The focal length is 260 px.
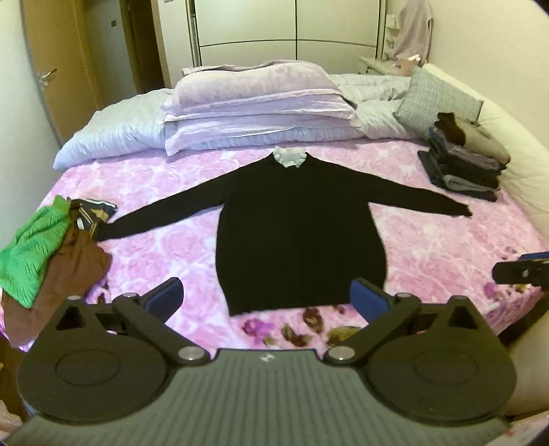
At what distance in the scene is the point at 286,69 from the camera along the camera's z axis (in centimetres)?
92.3

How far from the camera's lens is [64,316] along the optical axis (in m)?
0.07

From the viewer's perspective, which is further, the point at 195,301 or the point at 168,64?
the point at 168,64

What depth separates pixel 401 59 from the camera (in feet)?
4.77

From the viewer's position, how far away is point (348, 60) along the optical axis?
202.5 cm

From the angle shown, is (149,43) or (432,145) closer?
(432,145)

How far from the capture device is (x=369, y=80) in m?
1.29

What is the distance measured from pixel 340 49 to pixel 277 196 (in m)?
2.06

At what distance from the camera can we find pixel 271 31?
1837 millimetres

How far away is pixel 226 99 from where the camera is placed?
850 mm

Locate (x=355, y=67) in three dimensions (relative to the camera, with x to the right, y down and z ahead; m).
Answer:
(0.830, -1.475, 2.024)

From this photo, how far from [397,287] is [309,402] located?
0.58 metres

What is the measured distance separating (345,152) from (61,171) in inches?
51.42

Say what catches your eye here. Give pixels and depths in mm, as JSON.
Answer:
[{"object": "bed", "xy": [428, 247], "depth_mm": 610}]

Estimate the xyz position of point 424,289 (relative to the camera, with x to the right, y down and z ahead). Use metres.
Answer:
(0.375, 0.160, 0.519)

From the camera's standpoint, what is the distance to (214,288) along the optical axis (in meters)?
0.56

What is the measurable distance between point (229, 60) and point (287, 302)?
223.5cm

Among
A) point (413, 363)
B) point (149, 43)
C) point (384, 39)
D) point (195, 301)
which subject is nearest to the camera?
point (413, 363)
